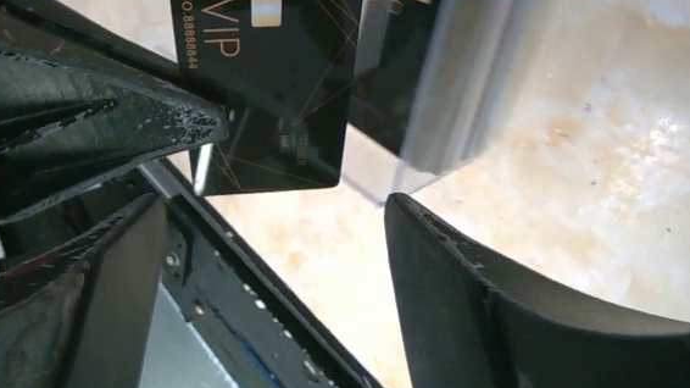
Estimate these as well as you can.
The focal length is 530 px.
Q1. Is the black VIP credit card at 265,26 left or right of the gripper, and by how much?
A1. Left 0.3 centimeters

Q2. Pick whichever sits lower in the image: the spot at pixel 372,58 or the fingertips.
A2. The fingertips

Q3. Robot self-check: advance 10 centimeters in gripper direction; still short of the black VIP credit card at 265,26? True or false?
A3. False

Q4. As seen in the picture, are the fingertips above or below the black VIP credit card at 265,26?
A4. Below

